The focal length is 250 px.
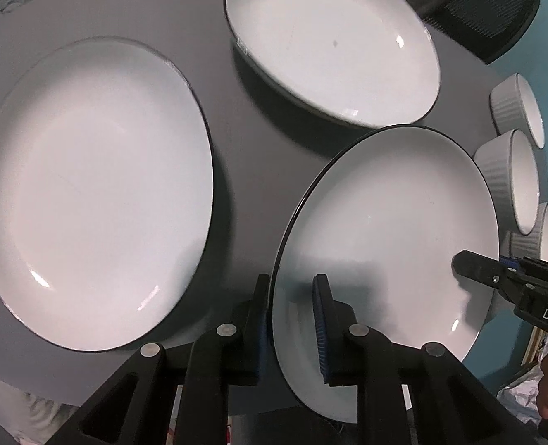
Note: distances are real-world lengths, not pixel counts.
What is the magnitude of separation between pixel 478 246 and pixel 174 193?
204 mm

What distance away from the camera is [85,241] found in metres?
0.12

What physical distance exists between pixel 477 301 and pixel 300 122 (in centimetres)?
18.3

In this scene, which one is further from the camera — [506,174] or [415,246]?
[506,174]

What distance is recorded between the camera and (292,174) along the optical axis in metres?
0.16

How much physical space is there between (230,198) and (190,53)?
0.342 ft

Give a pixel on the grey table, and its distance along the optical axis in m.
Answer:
(242,143), 0.150 m

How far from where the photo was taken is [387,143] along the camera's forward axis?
4.30 inches

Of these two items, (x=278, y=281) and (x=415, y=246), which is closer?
(x=278, y=281)

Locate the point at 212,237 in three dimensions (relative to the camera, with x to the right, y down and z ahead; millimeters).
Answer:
(-37, 9, 147)

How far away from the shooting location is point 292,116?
0.16 meters

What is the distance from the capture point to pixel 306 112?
0.16 metres

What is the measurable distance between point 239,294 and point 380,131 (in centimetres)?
12.1

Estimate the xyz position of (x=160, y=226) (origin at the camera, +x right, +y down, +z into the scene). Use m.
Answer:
(-0.065, 0.003, 0.137)

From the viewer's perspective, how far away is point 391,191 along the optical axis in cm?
12.6

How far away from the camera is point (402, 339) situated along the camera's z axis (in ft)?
0.45

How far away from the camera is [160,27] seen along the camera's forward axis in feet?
0.42

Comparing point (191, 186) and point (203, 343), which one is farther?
point (191, 186)
